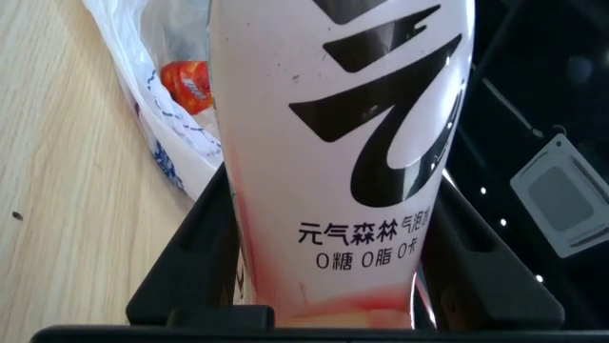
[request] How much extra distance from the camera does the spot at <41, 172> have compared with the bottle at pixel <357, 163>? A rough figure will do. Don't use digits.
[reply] Seven centimetres
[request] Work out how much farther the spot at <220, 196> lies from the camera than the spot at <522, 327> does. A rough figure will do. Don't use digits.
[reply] Four centimetres
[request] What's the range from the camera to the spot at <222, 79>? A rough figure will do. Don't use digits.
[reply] Seven centimetres
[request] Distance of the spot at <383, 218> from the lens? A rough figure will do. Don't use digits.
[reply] Eight centimetres
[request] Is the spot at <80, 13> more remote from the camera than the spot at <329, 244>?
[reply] Yes
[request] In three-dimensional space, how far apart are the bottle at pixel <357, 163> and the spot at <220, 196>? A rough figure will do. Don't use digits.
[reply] Five centimetres
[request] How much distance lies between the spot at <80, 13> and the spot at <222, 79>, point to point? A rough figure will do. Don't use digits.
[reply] Twenty-one centimetres
